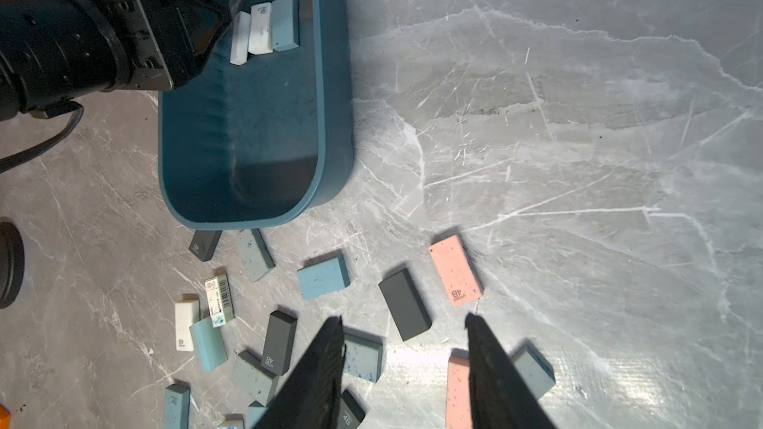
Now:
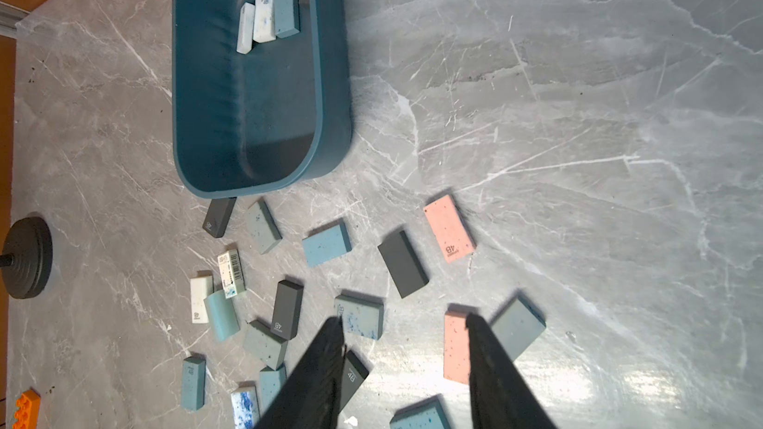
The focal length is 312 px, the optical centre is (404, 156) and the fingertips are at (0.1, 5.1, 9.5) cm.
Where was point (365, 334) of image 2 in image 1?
[363, 375]
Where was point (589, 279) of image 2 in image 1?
[602, 333]
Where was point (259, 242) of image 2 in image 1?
[251, 269]
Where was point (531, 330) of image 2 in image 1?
[540, 385]
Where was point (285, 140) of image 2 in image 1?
[281, 162]
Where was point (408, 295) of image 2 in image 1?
[409, 337]
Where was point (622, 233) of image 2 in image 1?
[639, 288]
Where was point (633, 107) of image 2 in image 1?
[655, 156]
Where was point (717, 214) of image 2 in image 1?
[739, 276]
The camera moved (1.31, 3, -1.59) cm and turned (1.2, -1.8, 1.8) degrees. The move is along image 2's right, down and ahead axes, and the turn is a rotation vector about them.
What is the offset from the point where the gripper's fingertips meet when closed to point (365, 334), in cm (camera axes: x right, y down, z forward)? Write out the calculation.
Match in image 1: (363, 375)
Lens distortion: small
Without the rotation = (363, 375) rotated by (-1.2, 1.8, -1.8) degrees = (379, 385)
Disparity in y = 385 − 334 = 51 px
Pixels from centre = 385 − 156 = 229 px
Depth = (focal length × move down − pixels from centre × move ahead) ÷ disparity = (312 × 3 − 229 × (-1.59)) ÷ 51 = (936 − (-364.11)) ÷ 51 = 1300.11 ÷ 51 = 25.5 cm
Right of the camera ≈ -3.2 cm
Down from the camera ≈ 13.6 cm
Offset = (right, down, depth) − fingertips = (-3.2, 13.6, 25.5) − (0.1, 5.1, 9.5) = (-3.3, 8.5, 16.0) cm
Between the fingers? no
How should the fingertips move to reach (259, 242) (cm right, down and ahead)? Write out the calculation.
Match in image 1: (251, 269)
Lens distortion: small
Without the rotation = (251, 269) rotated by (-1.2, 1.8, -1.8) degrees = (265, 279)
Disparity in y = 279 − 242 = 37 px
Pixels from centre = 279 − 156 = 123 px
Depth = (focal length × move down − pixels from centre × move ahead) ÷ disparity = (312 × 3 − 123 × (-1.59)) ÷ 37 = (936 − (-195.57)) ÷ 37 = 1131.57 ÷ 37 = 30.6 cm
Right of the camera ≈ -14.2 cm
Down from the camera ≈ 7.8 cm
Offset = (right, down, depth) − fingertips = (-14.2, 7.8, 30.6) − (0.1, 5.1, 9.5) = (-14.3, 2.7, 21.1) cm
Between the fingers? no
